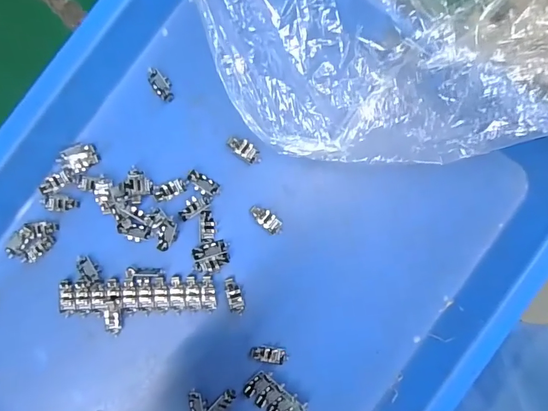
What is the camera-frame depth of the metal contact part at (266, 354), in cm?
29.9
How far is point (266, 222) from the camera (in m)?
0.296
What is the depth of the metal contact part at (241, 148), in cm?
30.1
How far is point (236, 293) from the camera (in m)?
0.295
